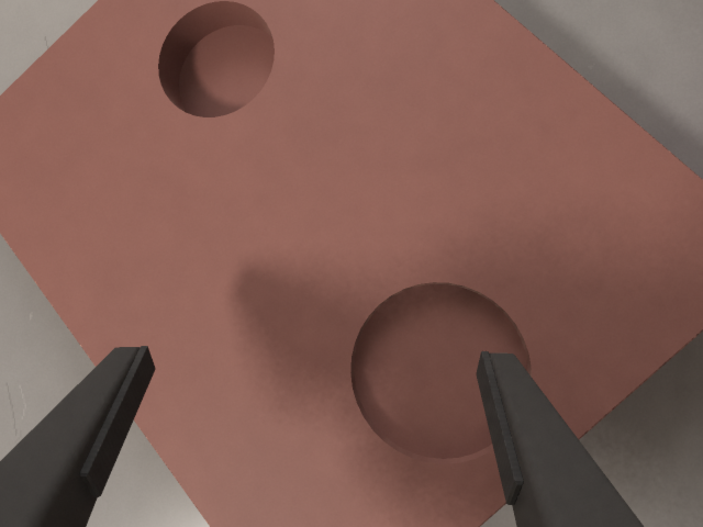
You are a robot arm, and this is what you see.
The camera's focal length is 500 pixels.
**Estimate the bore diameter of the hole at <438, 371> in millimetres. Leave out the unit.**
51

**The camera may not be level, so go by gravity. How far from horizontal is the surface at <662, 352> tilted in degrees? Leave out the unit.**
0

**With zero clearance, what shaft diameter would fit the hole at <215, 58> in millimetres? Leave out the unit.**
42

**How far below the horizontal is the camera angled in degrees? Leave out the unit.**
78

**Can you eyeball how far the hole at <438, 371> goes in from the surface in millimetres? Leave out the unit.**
6

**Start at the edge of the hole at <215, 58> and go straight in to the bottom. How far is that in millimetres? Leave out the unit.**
14

